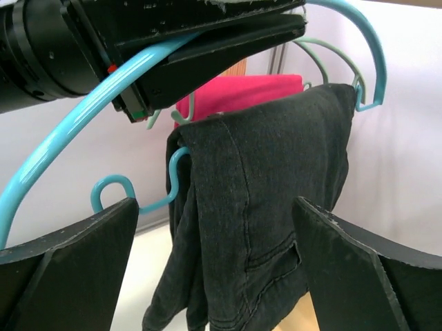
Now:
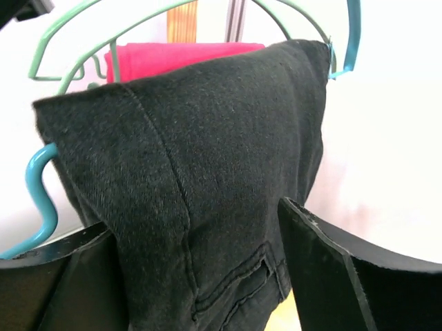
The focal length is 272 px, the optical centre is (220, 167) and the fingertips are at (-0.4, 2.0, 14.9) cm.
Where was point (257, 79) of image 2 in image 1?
[297, 116]
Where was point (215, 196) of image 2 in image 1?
[265, 188]
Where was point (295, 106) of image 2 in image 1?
[324, 134]
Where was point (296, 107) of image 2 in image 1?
[325, 135]
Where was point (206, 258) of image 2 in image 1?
[257, 228]
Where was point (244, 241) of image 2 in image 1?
[284, 225]
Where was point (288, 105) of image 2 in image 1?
[318, 133]
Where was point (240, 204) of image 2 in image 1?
[281, 196]
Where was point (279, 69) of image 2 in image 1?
[313, 108]
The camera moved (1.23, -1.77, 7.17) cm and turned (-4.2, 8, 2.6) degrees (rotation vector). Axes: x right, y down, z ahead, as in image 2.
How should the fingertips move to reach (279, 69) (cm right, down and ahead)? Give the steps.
Same point in image 1: (313, 108)
Lens distortion: too large to triangulate
Depth by eye: about 16.9 cm
Right of the camera = (x - centre x) * depth / focal length = (279 - 220) * 16.9 / 272 = 3.7 cm
Down from the camera = (y - centre y) * depth / focal length = (69 - 167) * 16.9 / 272 = -6.1 cm
Offset = (right, down, depth) - fingertips = (3.7, -6.1, 16.9) - (-0.4, 2.0, 14.9) = (4.1, -8.1, 2.0) cm
Between the fingers? no
